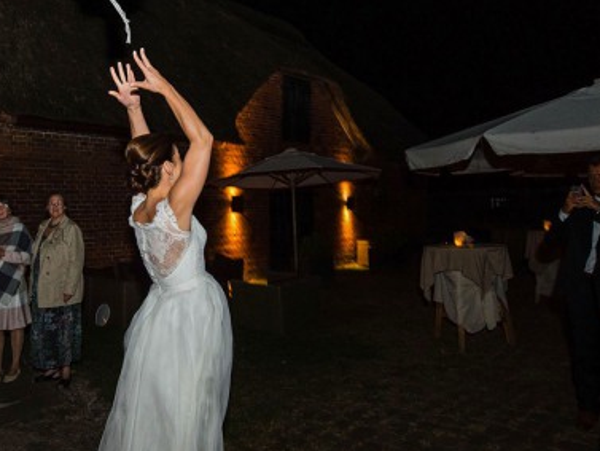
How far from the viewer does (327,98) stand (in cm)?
1581

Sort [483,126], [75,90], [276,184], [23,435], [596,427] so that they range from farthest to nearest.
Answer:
[276,184]
[75,90]
[483,126]
[596,427]
[23,435]

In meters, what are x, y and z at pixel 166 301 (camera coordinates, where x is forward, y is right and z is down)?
(2.54, -0.69, 0.39)

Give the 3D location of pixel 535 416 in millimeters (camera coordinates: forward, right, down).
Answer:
(5341, 2029, 1728)

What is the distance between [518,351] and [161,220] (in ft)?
20.6

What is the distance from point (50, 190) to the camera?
882cm

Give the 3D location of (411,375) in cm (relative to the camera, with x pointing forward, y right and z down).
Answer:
(635, 117, 170)

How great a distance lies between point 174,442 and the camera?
7.89 ft

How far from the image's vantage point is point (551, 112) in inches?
224

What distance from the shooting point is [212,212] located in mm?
12100

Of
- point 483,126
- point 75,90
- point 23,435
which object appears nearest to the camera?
point 23,435

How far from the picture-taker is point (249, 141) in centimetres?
1314

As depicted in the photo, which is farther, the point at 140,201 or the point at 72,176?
the point at 72,176

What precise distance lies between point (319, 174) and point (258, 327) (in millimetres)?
3859

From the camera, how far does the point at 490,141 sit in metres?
5.57

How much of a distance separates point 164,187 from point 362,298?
899cm

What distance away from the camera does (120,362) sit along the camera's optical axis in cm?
620

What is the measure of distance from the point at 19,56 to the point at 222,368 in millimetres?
8409

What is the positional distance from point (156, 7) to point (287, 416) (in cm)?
1134

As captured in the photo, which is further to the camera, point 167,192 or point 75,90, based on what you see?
point 75,90

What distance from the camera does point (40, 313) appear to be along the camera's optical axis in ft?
17.0

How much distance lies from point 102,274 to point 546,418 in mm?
6416

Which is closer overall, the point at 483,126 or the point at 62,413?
the point at 62,413
